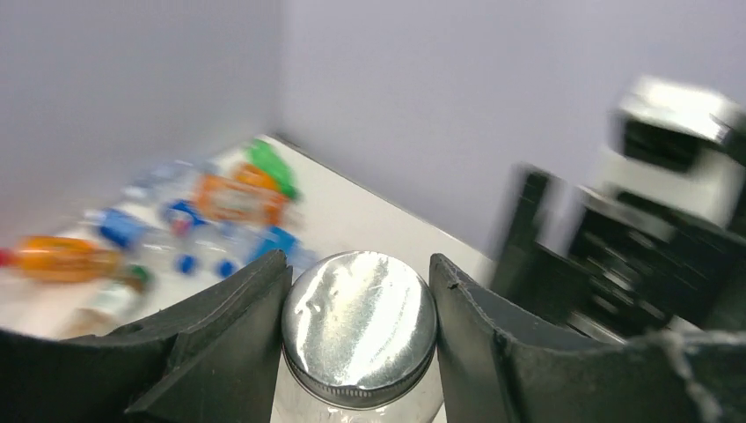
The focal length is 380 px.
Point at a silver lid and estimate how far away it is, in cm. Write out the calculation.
Location: (358, 312)
Opposite edges: (282, 330), (435, 330)
Apparent size = 435 - 282 = 153 px
Real size ≈ 4.9 cm
Depth = focal length × real size / apparent size = 380 × 4.9 / 153 = 12.2 cm
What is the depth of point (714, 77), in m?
0.526
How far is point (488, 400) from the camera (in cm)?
7.1
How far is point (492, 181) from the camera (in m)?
0.770
